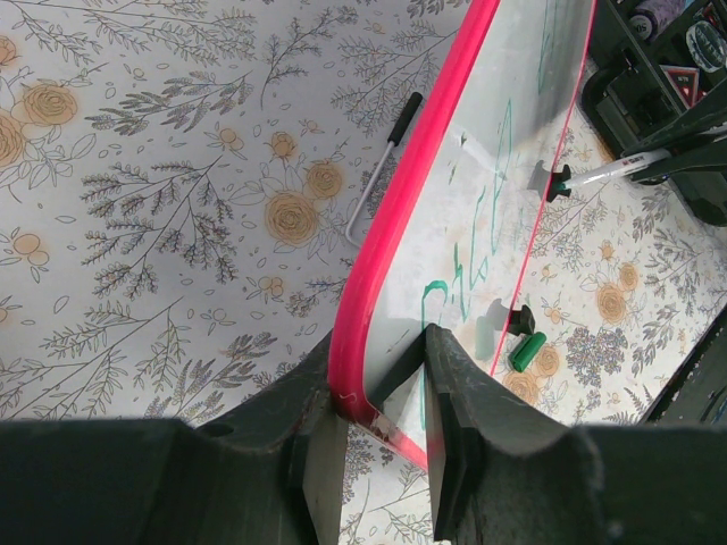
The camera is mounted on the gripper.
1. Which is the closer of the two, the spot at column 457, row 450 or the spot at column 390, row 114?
the spot at column 457, row 450
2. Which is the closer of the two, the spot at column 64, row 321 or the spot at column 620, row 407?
the spot at column 64, row 321
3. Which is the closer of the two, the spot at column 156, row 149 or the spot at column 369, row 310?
the spot at column 369, row 310
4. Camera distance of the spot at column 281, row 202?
~35.5 centimeters
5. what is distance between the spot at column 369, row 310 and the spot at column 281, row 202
~27.3 centimeters
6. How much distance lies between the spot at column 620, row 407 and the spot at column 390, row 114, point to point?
~34.9 centimeters
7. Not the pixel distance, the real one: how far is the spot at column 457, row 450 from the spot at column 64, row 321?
~28.7 centimeters
